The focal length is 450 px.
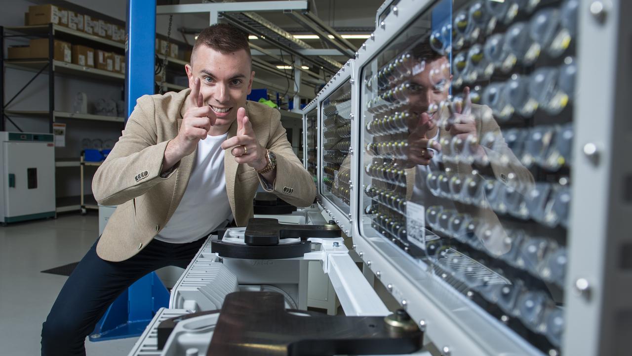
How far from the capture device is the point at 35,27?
513 cm

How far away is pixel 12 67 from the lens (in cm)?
545

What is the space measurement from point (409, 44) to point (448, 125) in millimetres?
175

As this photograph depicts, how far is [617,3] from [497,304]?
0.35 meters

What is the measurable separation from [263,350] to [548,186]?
1.04ft

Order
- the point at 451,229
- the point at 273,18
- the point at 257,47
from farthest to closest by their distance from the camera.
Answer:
the point at 273,18, the point at 257,47, the point at 451,229

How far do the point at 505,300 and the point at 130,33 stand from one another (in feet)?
6.96

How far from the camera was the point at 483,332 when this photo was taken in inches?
17.5

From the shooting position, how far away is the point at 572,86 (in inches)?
12.2

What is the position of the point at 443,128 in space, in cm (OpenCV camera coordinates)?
(16, -6, 57)

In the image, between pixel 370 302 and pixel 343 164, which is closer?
pixel 370 302

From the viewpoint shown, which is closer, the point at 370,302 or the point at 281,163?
the point at 370,302

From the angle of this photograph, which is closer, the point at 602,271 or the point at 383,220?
the point at 602,271

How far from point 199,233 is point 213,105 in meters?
0.48

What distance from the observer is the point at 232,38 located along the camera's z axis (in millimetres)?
1470

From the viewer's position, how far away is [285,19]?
28.0ft

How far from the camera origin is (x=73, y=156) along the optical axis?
20.4 feet

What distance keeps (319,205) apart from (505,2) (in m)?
1.37

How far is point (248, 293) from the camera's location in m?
0.63

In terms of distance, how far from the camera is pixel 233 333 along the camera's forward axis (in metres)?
0.51

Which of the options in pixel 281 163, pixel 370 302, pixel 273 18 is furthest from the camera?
pixel 273 18

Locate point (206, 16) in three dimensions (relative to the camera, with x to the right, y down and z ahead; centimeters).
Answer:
(-197, -290, 809)

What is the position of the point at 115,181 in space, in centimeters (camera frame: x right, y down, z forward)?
(-59, 1, 132)
